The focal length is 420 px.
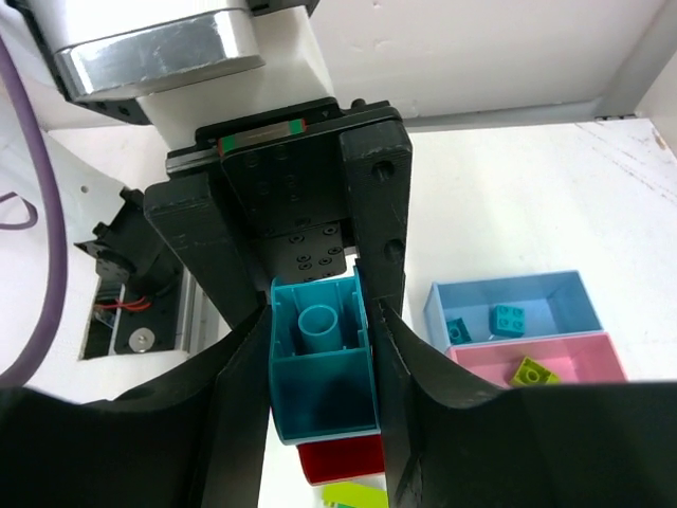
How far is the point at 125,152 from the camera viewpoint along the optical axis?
2.184 feet

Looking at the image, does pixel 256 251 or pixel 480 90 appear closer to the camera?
pixel 256 251

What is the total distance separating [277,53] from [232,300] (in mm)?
87

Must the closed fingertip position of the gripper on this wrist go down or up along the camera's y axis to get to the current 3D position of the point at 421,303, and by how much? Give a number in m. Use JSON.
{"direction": "down", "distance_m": 0.039}

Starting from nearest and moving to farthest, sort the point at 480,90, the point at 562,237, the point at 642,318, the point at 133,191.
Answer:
the point at 133,191, the point at 642,318, the point at 562,237, the point at 480,90

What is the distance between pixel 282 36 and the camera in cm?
11.9

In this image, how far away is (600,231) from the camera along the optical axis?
57.4 centimetres

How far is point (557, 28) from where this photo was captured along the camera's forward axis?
0.643m

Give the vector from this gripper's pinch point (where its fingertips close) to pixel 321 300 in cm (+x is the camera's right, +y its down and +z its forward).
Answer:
(-0.2, -0.3, 0.6)

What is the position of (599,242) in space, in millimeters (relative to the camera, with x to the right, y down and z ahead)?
(352, -19, 564)

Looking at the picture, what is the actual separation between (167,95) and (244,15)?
5.2 cm

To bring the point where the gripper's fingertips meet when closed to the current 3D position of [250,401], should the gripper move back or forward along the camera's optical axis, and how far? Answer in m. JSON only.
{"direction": "back", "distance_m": 0.052}

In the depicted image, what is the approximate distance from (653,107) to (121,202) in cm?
80.0

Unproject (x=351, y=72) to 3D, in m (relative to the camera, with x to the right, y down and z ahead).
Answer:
(0.018, -0.298, 0.672)

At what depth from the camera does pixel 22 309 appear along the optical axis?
52.8 centimetres

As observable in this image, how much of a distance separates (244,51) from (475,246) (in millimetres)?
516

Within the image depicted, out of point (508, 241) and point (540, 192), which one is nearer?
point (508, 241)

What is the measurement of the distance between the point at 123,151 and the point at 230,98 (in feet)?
2.068

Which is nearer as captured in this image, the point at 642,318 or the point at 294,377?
the point at 294,377

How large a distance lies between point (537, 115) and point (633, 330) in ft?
1.465

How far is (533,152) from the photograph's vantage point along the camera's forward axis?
2.137 feet

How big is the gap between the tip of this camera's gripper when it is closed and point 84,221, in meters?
0.341

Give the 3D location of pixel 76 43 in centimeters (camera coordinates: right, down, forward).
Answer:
(-5.6, -4.5, 8.7)

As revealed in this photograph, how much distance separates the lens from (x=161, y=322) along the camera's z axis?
20.17 inches

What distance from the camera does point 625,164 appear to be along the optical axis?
63.5 centimetres

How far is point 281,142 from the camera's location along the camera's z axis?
135 mm

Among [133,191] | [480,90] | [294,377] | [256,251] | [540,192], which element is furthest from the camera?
[480,90]
